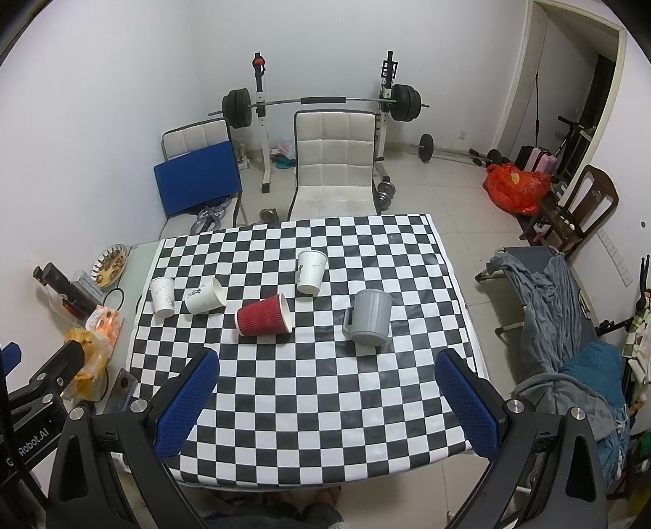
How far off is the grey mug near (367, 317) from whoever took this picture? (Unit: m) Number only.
0.5
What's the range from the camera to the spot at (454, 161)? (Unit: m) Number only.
2.5
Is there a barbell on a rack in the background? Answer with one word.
Yes
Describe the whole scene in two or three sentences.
A table with a checkered cloth holds several cups and a grey mug, with two black gripper arms with blue pads reaching in from the bottom corners. Behind it are pale chairs and a barbell on a rack against a white wall. Clothes and a wooden chair are on the right side of the room.
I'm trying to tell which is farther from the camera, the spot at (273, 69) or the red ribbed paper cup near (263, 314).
spot at (273, 69)
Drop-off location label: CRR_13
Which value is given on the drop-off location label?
CRR_13
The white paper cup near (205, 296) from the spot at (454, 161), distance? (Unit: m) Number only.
2.8
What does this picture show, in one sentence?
It shows a room with a checkered table holding cups and a mug, seen from above between two blue-padded grippers, with weightlifting equipment in the background.
